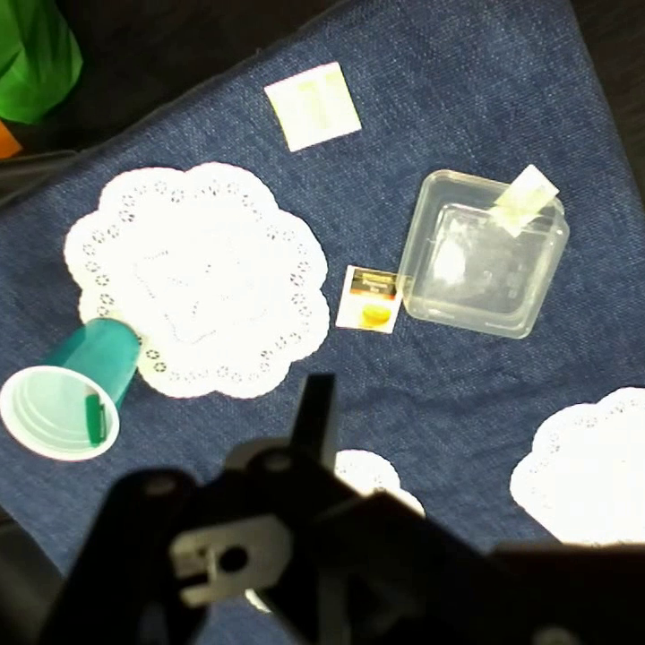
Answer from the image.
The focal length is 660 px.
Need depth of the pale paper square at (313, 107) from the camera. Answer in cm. Along the camera's viewing axis, the pale paper square at (313, 107) is 56.6 cm out.
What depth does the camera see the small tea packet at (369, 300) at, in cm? The z-distance from the camera to the small tea packet at (369, 300) is 65.1 cm.
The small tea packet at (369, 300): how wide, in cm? The real width of the small tea packet at (369, 300) is roughly 5.9 cm.
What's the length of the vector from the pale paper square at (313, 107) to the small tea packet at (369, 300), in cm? The actual distance between the pale paper square at (313, 107) and the small tea packet at (369, 300) is close to 19.0 cm.
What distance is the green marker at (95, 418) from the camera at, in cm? The green marker at (95, 418) has a depth from the camera of 59.9 cm.
